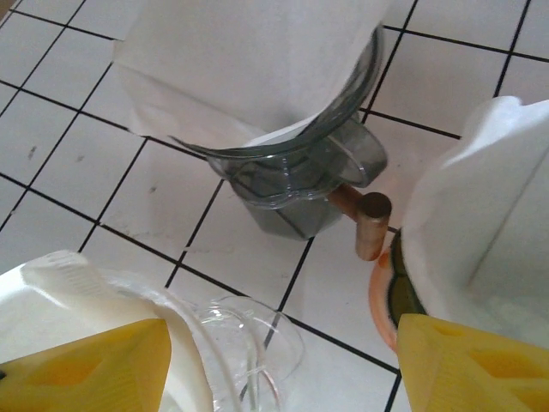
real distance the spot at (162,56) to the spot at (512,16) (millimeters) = 351
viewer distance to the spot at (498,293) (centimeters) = 16
